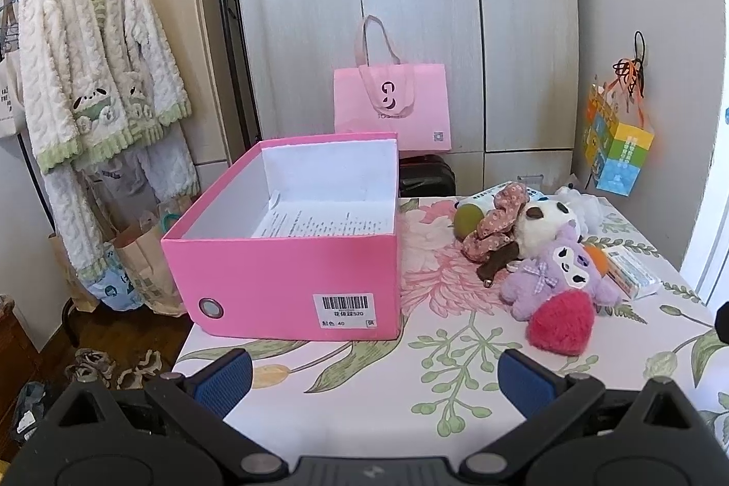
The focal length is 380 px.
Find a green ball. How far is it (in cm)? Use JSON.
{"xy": [466, 217], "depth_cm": 45.9}
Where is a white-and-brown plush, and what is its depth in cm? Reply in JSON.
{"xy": [542, 225], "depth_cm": 38.8}
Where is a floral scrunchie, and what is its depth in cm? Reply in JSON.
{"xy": [495, 212], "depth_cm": 40.6}
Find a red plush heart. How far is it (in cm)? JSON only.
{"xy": [563, 322], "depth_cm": 29.2}
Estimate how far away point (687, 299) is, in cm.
33.0
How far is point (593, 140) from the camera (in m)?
0.876
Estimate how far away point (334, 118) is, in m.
1.097
